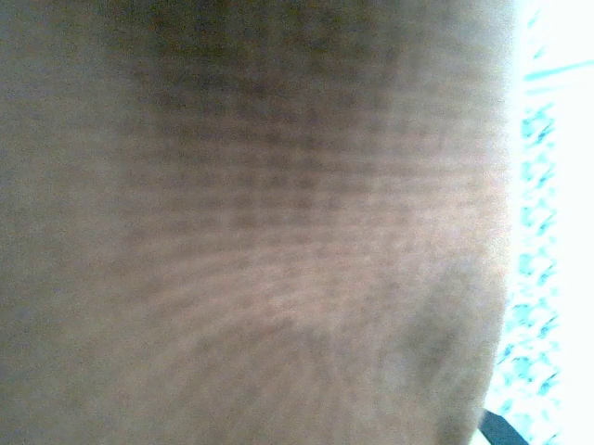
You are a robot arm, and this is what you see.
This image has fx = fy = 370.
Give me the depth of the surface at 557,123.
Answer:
Somewhere near 45.3cm.
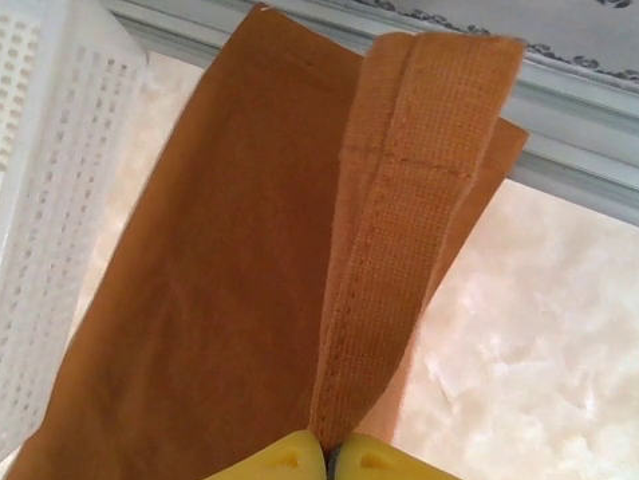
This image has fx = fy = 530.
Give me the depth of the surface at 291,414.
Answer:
Somewhere near 30.5cm.
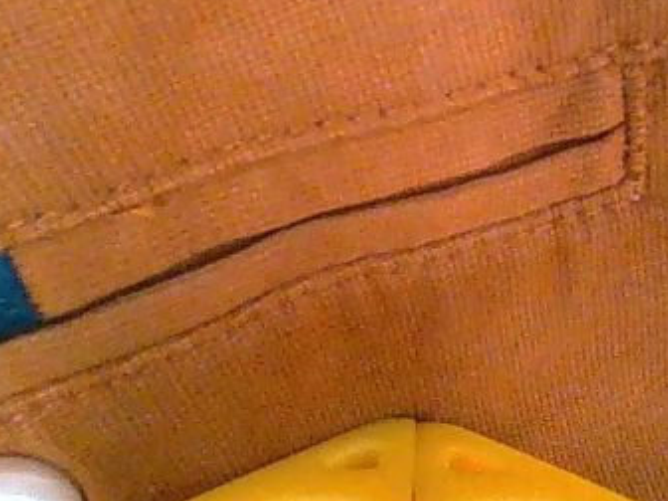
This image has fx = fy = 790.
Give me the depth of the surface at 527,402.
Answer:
Somewhere near 8.5cm.
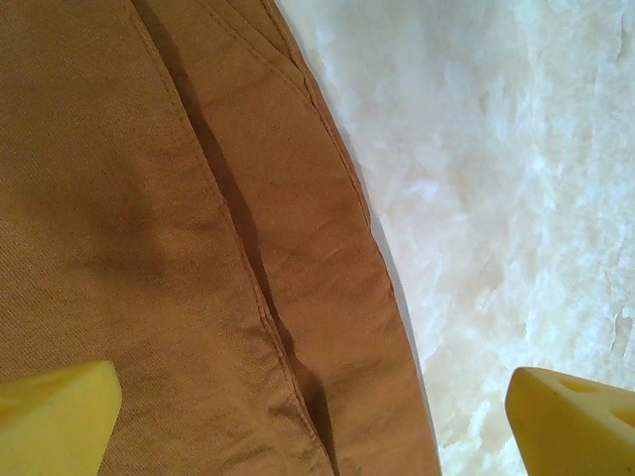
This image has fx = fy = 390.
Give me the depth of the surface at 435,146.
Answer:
Somewhere near 18.6cm.
